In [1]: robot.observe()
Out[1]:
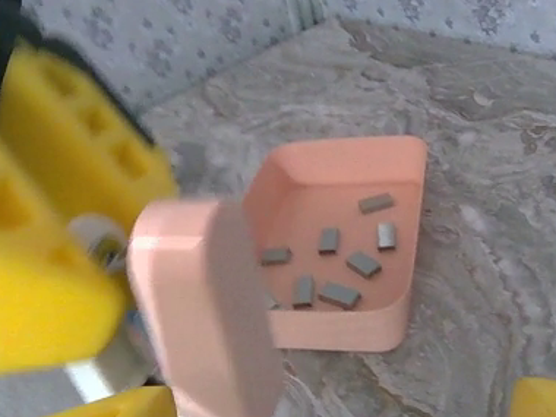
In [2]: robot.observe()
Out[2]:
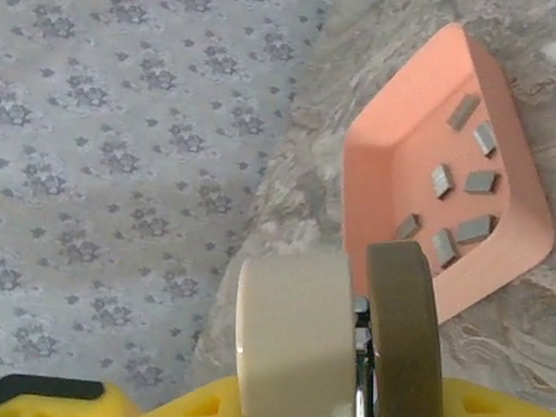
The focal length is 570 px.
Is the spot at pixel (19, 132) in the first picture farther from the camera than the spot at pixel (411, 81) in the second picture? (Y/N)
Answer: N
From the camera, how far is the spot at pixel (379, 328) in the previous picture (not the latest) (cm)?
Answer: 31.9 centimeters
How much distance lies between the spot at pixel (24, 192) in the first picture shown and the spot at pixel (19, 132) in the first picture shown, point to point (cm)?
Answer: 3.9 centimeters
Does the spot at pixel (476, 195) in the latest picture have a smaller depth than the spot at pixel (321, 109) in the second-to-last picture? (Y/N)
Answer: Y
